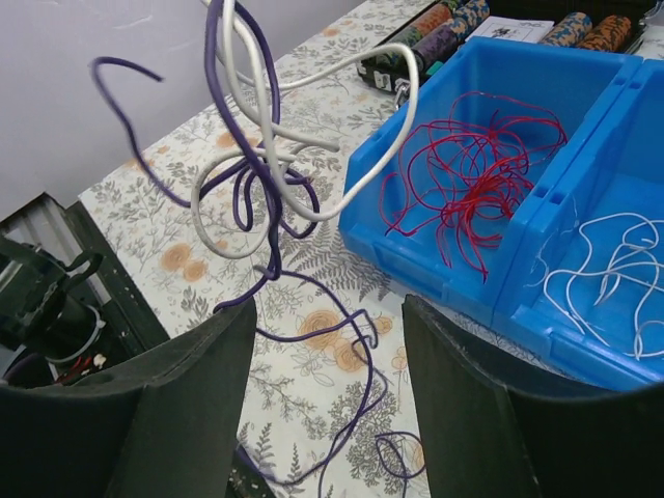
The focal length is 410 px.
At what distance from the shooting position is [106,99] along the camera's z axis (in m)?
0.621

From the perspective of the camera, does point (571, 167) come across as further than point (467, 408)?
Yes

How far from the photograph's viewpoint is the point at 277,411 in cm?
34.3

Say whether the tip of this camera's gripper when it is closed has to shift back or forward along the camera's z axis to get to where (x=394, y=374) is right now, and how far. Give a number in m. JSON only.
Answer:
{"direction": "forward", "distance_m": 0.188}

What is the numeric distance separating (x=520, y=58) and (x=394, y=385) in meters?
0.322

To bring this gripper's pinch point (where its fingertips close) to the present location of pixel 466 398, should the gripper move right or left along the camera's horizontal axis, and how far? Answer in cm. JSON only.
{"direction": "right", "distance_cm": 2.7}

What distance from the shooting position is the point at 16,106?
0.559 meters

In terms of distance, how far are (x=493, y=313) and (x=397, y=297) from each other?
3.98 inches

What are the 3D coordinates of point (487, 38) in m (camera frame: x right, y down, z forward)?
(0.152, -0.211, 0.398)

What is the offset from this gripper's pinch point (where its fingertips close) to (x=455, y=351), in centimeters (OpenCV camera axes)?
(2.9, 0.3, -5.7)

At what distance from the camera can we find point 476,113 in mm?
451

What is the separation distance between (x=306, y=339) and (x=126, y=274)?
0.853ft

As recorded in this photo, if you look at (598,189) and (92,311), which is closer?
(598,189)

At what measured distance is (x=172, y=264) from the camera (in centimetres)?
48.0

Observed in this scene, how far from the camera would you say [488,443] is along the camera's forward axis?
2.66 inches

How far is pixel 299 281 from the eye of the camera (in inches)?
16.49

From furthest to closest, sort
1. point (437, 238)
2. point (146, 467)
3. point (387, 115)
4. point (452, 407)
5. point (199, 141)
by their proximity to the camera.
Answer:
point (199, 141), point (387, 115), point (437, 238), point (452, 407), point (146, 467)

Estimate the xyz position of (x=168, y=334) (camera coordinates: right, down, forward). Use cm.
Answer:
(-17.0, 8.4, 42.2)

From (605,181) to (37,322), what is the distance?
528 millimetres

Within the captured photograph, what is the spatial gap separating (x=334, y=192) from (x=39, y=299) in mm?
312

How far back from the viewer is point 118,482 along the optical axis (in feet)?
0.198

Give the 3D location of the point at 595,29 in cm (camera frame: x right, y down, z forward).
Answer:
(31.2, -26.6, 47.8)

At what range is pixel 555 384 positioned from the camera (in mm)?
70

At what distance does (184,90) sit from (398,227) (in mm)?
509

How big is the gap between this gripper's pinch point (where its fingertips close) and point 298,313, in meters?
0.252

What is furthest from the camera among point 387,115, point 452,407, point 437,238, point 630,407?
point 387,115
